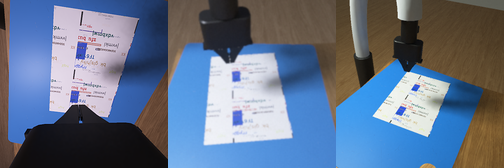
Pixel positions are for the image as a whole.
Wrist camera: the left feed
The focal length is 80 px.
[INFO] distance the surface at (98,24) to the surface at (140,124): 14.4in
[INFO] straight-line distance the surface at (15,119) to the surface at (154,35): 19.6in
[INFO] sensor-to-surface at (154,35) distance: 9.7in
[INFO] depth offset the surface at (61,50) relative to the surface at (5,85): -30.9in
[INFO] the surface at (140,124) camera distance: 13.5in
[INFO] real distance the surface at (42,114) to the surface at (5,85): 46.6in
